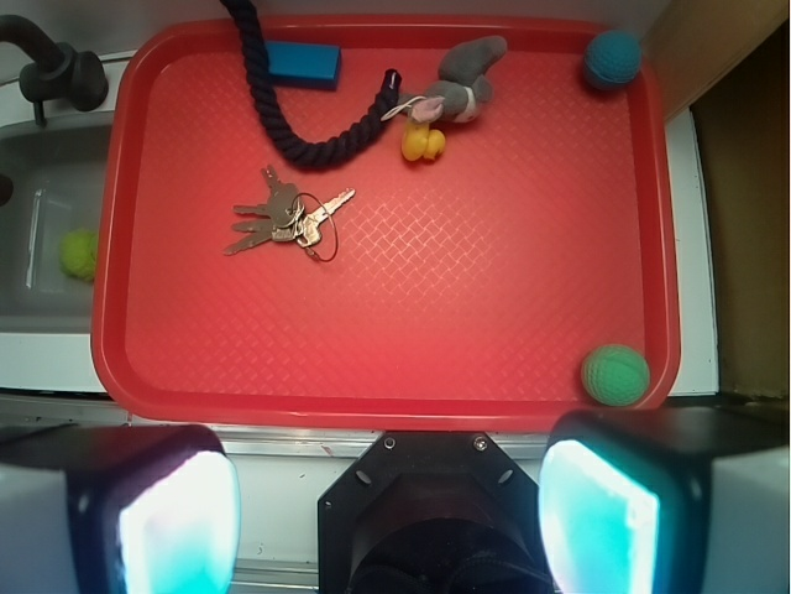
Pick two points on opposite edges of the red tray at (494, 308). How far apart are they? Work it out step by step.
Physical size: about 42.6 cm
Opposite edges: (103, 223), (671, 223)
Size in pixels = 671 - 103 = 568 px
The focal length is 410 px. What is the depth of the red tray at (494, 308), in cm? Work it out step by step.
Distance = focal length * physical size / size in pixels = 410 * 42.6 / 568 = 30.8 cm
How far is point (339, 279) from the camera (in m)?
0.31
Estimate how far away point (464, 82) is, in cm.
27.2
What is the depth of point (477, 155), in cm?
30.8
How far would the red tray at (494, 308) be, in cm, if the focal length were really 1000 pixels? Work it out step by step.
Distance = focal length * physical size / size in pixels = 1000 * 42.6 / 568 = 75.0 cm
